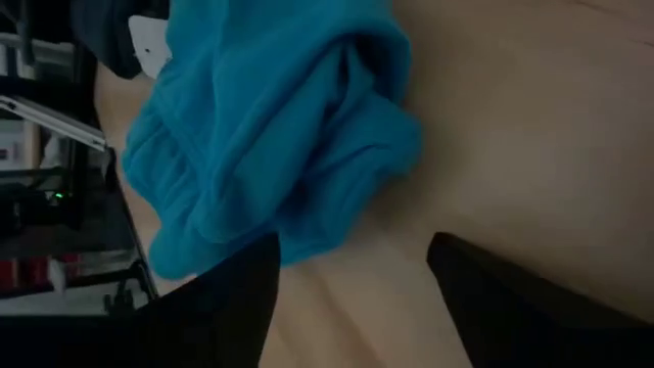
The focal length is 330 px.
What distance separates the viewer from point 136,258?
1.225 ft

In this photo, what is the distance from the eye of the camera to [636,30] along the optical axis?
0.241ft

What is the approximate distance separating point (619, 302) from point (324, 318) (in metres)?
0.107

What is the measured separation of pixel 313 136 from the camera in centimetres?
9.8

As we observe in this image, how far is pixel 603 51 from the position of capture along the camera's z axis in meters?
0.077

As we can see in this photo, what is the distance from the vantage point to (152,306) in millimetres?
60

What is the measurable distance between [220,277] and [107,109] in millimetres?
491

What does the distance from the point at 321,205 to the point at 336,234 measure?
0.037 ft

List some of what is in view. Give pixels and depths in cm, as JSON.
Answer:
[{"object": "cloth", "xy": [276, 133], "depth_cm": 9.8}]

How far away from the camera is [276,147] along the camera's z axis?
0.099 m

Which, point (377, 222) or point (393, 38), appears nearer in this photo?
point (393, 38)

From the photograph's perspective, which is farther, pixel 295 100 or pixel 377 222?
pixel 377 222

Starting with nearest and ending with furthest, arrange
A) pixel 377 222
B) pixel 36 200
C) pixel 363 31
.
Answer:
pixel 363 31 → pixel 377 222 → pixel 36 200

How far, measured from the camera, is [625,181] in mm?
75

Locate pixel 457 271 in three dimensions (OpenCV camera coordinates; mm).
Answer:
(35, 23, 91)

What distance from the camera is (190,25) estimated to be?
13.3 centimetres

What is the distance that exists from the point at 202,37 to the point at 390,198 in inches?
3.79

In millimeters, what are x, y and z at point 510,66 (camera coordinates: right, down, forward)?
(50, -33, 92)
